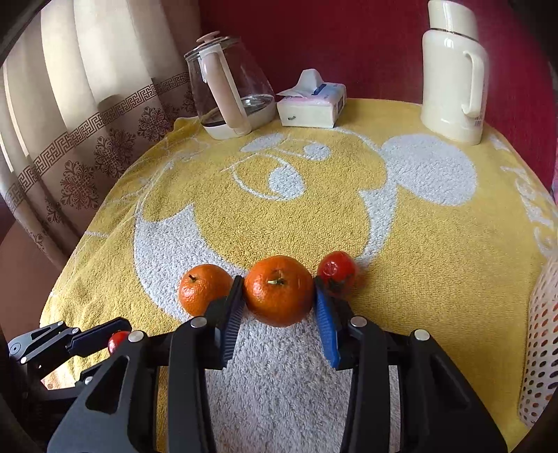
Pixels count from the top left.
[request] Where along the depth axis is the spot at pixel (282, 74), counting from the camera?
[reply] 71.3 centimetres
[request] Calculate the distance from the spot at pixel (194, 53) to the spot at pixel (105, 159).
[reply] 40.7 centimetres
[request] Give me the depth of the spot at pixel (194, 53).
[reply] 24.7 centimetres
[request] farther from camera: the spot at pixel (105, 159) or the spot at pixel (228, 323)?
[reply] the spot at pixel (105, 159)
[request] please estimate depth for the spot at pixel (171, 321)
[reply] 14.5 centimetres
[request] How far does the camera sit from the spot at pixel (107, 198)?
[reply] 30.9 centimetres
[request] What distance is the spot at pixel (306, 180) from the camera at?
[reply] 22.1 centimetres
